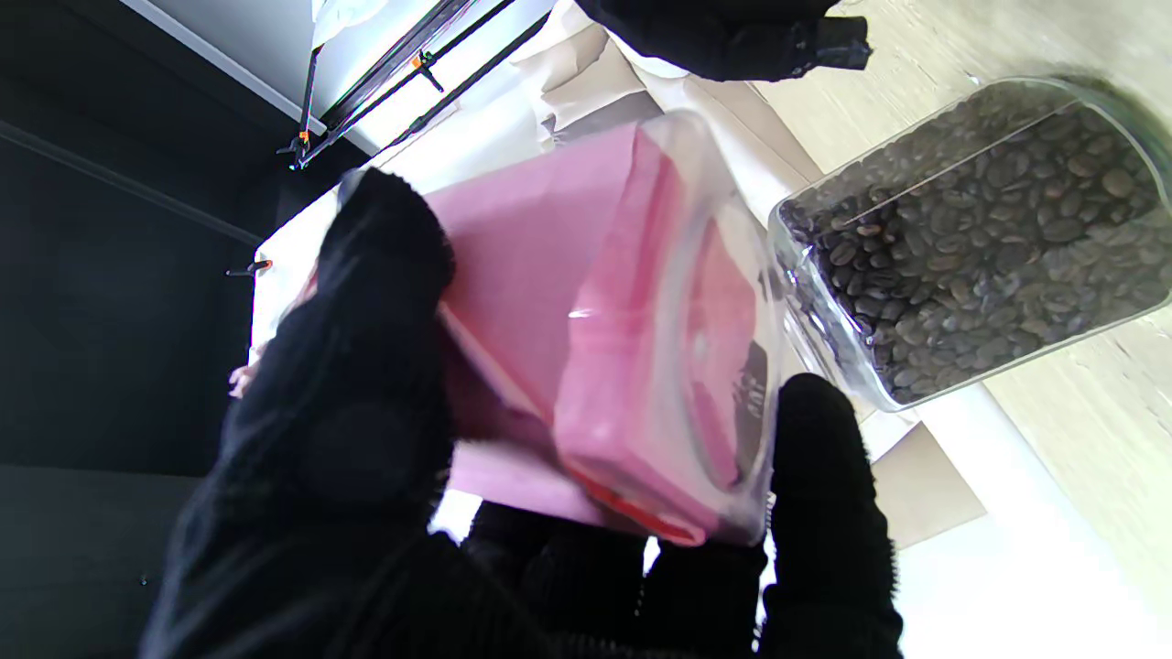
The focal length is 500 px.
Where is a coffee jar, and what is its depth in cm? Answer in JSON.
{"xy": [974, 248], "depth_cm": 19.3}
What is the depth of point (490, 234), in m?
0.086
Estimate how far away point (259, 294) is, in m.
1.368
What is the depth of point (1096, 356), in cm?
27.9
